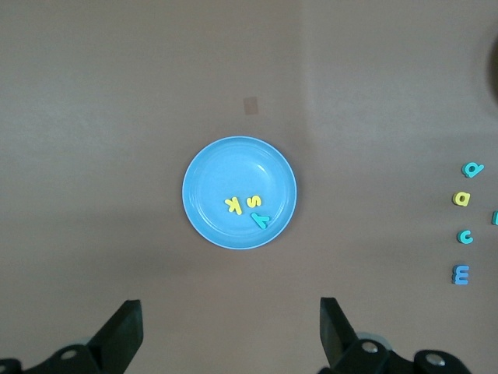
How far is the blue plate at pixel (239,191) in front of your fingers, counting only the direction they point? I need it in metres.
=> 0.378 metres forward.
